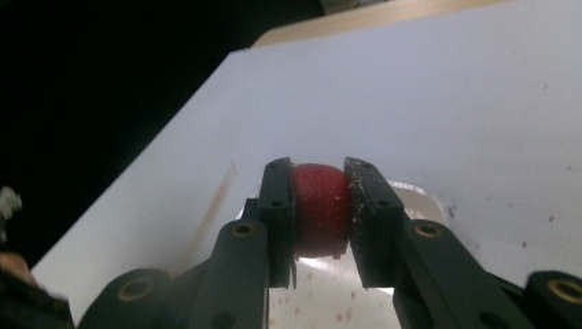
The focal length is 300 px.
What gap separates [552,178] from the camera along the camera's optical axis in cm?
16.1

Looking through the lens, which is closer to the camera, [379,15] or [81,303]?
[81,303]

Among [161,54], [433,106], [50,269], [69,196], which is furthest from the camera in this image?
[161,54]

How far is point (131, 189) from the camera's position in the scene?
1.386 feet

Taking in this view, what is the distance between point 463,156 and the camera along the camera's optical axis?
19.6cm

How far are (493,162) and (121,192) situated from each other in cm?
44.9

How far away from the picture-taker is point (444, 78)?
25.0cm

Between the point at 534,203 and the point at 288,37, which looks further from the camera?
the point at 288,37

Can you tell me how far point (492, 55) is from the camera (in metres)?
0.239

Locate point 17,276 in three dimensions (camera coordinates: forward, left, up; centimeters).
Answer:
(18.0, 16.5, -6.8)

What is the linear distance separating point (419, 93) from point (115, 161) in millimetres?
851

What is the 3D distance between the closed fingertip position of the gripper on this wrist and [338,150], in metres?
0.153

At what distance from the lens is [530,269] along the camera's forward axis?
0.464 feet

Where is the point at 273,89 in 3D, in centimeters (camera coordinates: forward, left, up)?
(39.3, 2.2, 9.8)

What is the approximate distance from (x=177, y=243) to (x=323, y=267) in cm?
16.4

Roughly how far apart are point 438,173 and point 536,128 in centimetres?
6.2

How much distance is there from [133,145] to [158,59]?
0.264 meters

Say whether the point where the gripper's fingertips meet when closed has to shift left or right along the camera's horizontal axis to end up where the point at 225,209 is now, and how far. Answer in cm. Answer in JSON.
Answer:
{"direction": "left", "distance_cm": 7.1}

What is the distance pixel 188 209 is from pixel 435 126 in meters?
0.249

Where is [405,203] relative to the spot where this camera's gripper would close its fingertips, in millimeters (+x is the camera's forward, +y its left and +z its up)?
(75, -63, -18)

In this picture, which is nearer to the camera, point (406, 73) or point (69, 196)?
point (406, 73)

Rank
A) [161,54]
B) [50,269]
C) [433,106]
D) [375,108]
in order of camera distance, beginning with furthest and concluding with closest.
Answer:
[161,54], [50,269], [375,108], [433,106]

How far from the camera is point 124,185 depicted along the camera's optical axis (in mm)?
445

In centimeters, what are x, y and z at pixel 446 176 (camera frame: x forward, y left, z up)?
(19.3, -10.2, -0.8)

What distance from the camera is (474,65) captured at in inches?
9.51

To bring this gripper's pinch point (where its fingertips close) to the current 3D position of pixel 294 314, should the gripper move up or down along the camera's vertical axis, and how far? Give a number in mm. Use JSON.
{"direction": "down", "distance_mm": 86}

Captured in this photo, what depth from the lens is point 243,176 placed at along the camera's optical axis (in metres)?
0.306
